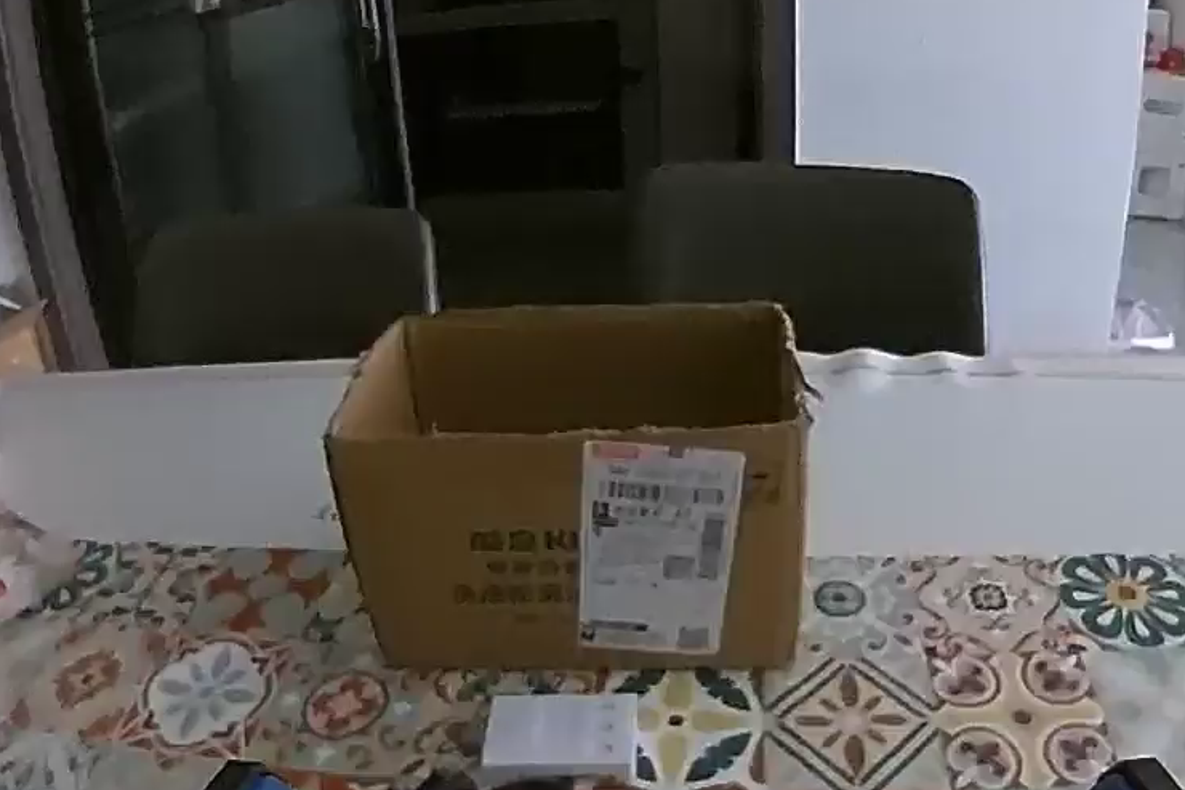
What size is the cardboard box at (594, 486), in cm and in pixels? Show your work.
Actual size ≈ 22.5 cm
Edges: (335, 488), (804, 485)
Size in pixels = √((804 - 335)² + (488 - 485)²) = 469 px
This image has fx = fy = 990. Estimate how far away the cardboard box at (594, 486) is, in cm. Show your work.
Distance = focal length · actual size / size in pixels = 990 · 22.5 / 469 = 47.5 cm
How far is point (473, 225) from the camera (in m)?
3.297
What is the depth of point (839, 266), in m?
1.000
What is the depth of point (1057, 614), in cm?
56.4
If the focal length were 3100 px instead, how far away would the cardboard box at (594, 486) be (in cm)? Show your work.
Distance = focal length · actual size / size in pixels = 3100 · 22.5 / 469 = 148.7 cm
